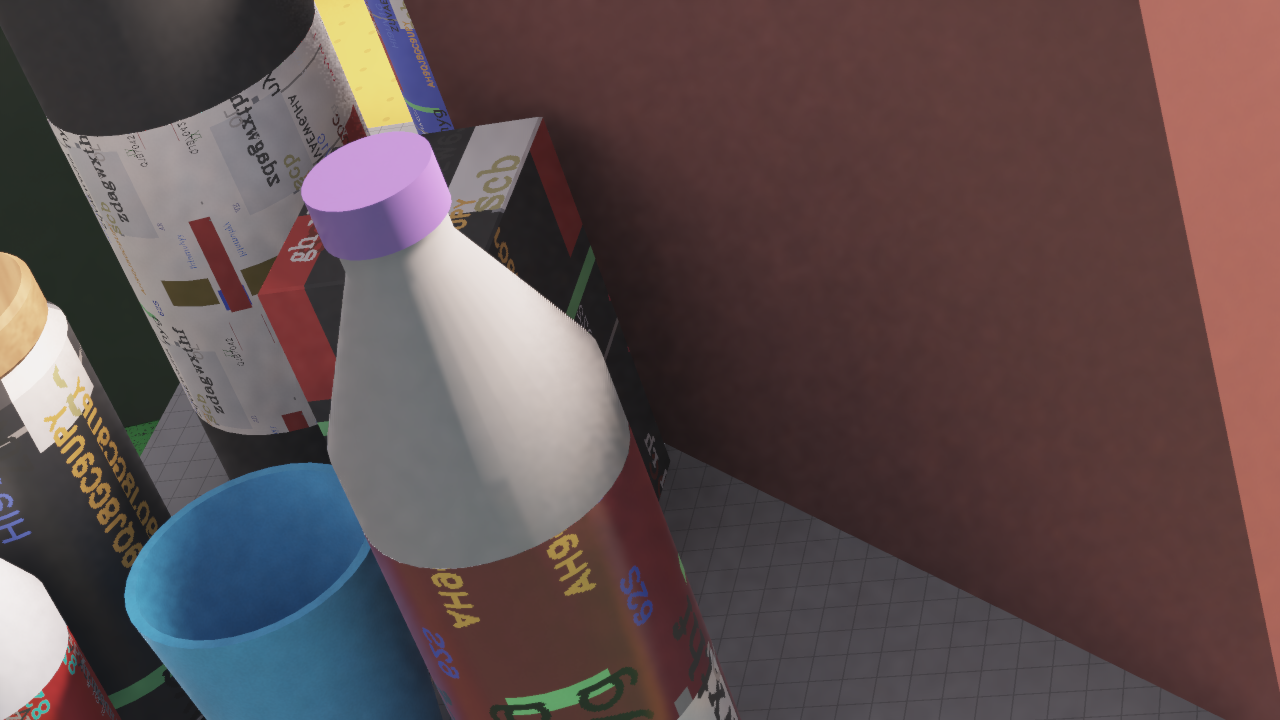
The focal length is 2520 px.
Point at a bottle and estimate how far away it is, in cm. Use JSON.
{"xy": [497, 468], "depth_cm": 55.5}
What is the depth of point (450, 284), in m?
0.55
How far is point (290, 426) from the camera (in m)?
0.79
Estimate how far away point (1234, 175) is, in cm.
53.9
